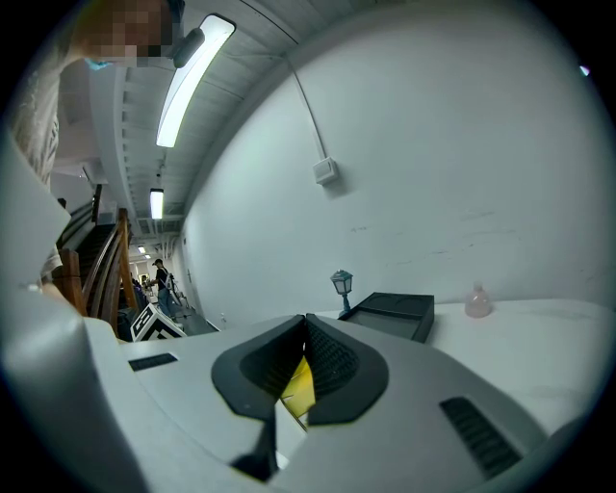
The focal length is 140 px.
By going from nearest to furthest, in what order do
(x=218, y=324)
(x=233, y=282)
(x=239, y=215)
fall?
(x=239, y=215)
(x=233, y=282)
(x=218, y=324)

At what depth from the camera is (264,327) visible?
8.4 centimetres

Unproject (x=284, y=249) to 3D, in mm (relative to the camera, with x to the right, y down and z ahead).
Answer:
(-139, 30, 785)

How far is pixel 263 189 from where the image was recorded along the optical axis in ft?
2.79

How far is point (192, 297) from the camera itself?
3.01 meters

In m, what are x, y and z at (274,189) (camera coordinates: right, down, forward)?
(-0.200, -0.315, 0.788)

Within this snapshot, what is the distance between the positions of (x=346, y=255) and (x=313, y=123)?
2.120ft

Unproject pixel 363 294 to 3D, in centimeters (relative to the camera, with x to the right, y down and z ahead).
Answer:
(21.5, 20.1, 55.1)

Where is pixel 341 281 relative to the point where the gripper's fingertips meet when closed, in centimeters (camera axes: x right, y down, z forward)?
(11.1, 7.1, 36.3)

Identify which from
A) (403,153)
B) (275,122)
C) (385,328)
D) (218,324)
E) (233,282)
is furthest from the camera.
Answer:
(218,324)

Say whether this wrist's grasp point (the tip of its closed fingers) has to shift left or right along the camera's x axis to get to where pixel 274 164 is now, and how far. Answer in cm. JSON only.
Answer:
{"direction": "left", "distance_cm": 19.8}

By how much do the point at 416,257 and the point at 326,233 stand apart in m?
0.36

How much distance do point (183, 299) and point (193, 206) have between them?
11.158ft

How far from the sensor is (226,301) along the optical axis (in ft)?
4.69

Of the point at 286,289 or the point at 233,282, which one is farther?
the point at 233,282

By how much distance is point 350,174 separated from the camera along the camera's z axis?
53.3cm

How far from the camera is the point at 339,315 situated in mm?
510

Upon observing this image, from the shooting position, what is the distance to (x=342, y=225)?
0.58m

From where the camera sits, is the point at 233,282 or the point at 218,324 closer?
the point at 233,282

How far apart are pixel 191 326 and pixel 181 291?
2582 mm

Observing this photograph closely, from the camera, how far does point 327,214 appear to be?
612 mm

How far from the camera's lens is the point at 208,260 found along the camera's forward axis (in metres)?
1.66

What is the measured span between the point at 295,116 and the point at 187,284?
179.66 inches

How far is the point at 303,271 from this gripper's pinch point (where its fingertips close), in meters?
0.62

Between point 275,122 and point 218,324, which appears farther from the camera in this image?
point 218,324

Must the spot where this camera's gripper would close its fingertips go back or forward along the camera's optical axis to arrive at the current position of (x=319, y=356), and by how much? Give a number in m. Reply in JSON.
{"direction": "back", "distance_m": 0.025}

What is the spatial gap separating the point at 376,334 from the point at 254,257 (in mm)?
989
